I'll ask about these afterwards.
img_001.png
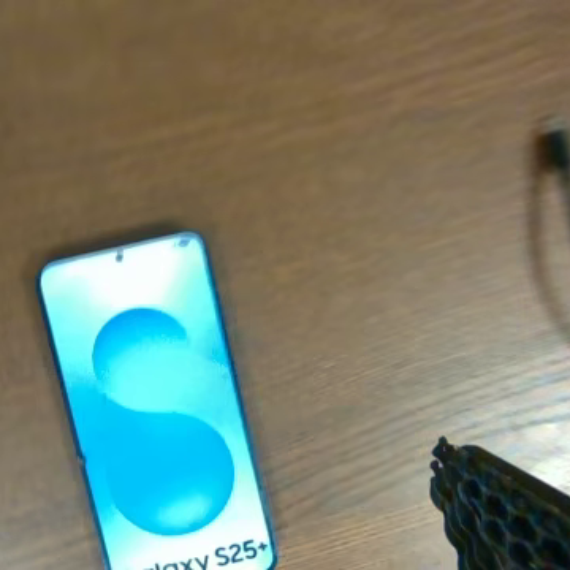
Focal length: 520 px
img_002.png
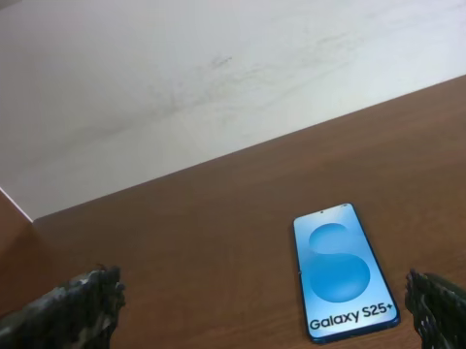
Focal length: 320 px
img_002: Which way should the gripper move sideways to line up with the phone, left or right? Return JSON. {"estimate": "right"}
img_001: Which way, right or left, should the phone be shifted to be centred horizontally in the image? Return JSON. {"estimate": "right"}
